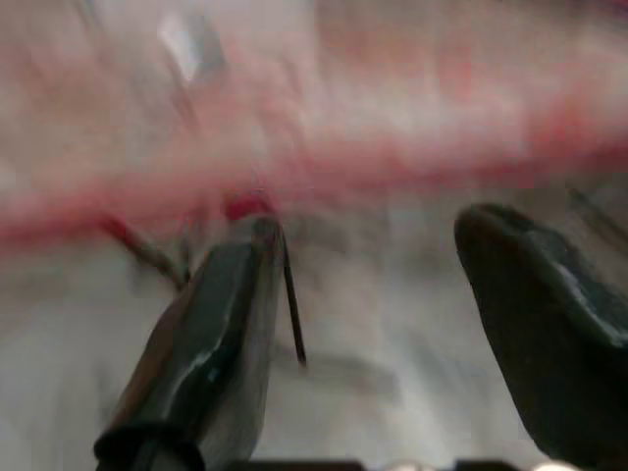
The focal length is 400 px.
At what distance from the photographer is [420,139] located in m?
0.215

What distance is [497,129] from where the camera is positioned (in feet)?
0.724

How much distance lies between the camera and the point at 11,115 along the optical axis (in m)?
0.261

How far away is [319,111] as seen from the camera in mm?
242

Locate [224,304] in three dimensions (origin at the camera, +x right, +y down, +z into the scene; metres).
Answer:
(-0.013, 0.011, 0.059)

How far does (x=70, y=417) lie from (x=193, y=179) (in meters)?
0.838

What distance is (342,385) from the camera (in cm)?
79.9

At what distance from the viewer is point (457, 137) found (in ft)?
0.707

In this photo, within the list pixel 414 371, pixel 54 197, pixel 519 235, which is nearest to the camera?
pixel 519 235

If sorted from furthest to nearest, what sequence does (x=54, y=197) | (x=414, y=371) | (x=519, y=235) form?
(x=414, y=371), (x=54, y=197), (x=519, y=235)

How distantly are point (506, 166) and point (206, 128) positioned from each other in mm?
174

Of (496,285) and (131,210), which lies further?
(131,210)

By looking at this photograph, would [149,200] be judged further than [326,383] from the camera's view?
No

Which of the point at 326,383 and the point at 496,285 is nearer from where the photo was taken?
the point at 496,285

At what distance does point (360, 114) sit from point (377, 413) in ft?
2.256

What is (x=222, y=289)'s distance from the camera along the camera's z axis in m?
0.061

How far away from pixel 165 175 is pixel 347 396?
2.307 ft

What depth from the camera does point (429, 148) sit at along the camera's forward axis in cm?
20.9

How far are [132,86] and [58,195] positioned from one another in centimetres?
12.3

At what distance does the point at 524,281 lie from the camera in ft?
0.223

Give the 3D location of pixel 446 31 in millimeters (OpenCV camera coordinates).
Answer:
(118, -178, 345)

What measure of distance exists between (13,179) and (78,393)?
78.0cm

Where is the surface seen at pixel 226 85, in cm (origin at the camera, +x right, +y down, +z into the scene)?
(-6.1, -10.3, 27.5)
